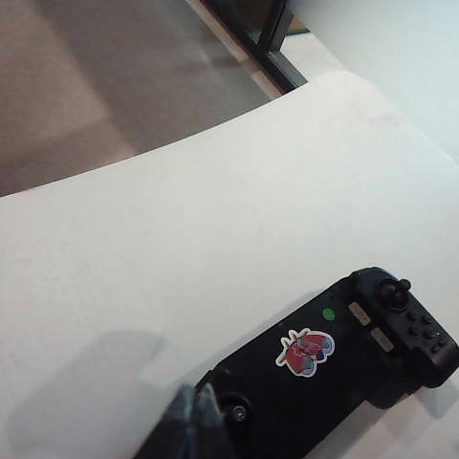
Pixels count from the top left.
- I need the distance from the fingertips to the black remote control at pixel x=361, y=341. Answer in inches. Return JSON.
- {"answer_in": 10.9}
